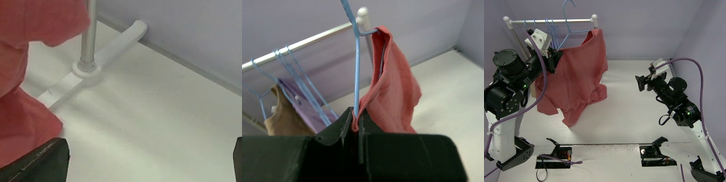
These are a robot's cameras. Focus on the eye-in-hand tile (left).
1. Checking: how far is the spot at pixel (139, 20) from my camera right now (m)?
about 0.787 m
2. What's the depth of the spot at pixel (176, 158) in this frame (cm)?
about 61.6 cm
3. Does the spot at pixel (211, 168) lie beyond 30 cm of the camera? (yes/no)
yes
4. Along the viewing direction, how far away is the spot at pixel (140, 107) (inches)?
about 26.4 in
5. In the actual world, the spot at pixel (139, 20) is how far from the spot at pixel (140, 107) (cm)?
about 21.9 cm
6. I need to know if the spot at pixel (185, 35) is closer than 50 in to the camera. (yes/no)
yes
